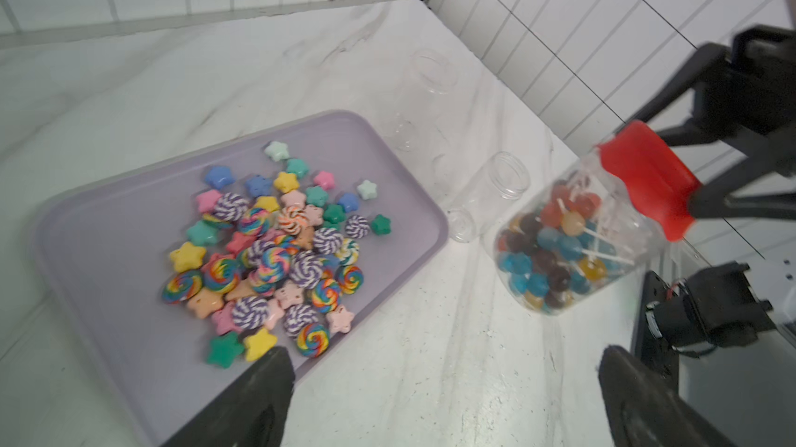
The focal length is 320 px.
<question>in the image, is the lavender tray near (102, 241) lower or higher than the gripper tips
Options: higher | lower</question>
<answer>higher</answer>
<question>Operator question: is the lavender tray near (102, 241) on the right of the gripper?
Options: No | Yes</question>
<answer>No</answer>
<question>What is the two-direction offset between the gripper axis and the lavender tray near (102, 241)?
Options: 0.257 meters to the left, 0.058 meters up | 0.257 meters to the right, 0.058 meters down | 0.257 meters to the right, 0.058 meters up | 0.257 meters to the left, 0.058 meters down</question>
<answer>0.257 meters to the left, 0.058 meters down</answer>
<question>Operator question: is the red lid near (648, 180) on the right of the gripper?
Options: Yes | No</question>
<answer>Yes</answer>
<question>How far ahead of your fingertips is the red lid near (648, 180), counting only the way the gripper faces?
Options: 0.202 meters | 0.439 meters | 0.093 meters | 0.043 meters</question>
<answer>0.093 meters</answer>
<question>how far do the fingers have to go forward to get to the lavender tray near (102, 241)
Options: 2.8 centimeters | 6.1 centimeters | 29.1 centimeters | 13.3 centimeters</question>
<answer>13.3 centimeters</answer>
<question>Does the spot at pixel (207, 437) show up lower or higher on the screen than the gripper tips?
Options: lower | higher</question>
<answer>lower</answer>
